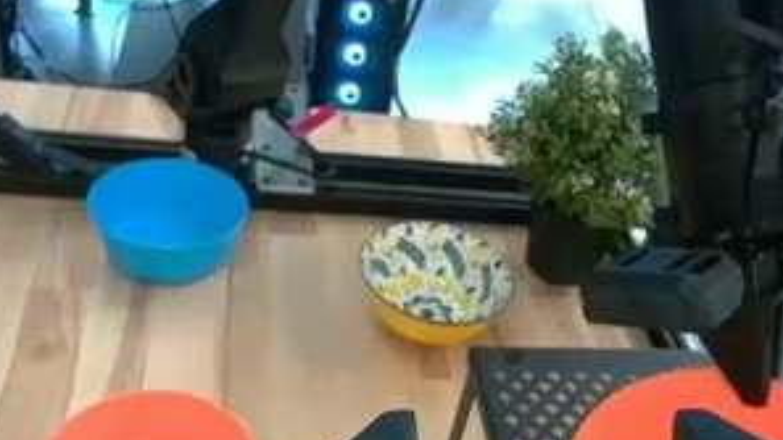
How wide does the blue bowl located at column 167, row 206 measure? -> Approximately 4 inches.
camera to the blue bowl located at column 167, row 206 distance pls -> Approximately 28 inches.
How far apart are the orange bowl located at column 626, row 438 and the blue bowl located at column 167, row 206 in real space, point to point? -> Approximately 18 inches.
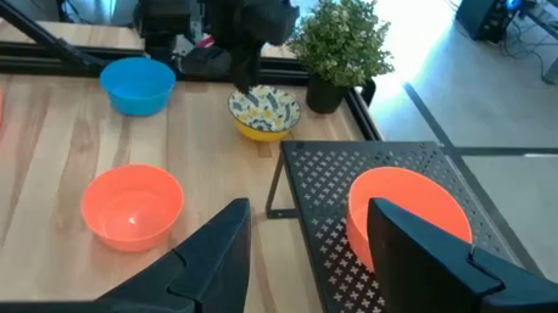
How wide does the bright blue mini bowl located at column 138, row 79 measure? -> Approximately 4 inches.
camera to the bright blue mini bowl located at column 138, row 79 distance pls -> Approximately 27 inches.
